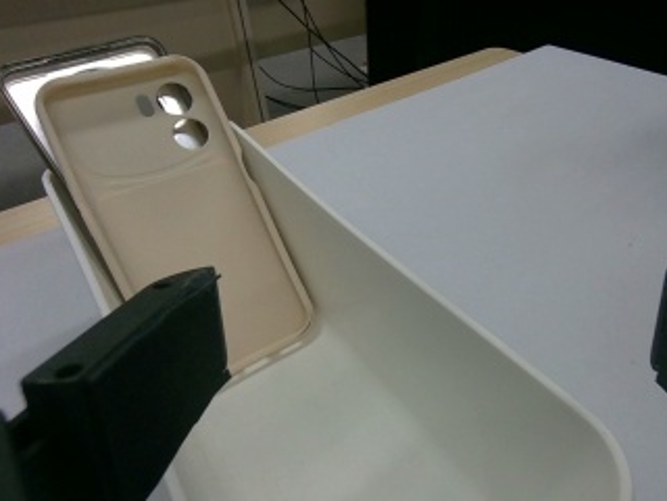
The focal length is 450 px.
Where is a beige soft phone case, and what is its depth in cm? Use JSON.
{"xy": [180, 209], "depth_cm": 24.0}
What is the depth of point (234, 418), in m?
0.224
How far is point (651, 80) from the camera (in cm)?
56.8
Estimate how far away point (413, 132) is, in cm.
46.5
